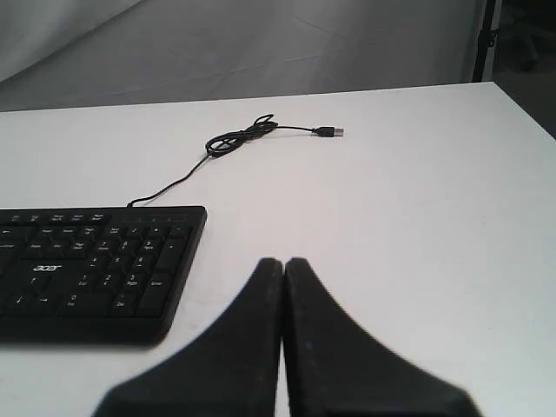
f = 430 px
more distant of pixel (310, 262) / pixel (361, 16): pixel (361, 16)
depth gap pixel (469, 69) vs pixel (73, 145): 41.7 cm
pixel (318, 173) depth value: 47.3 cm
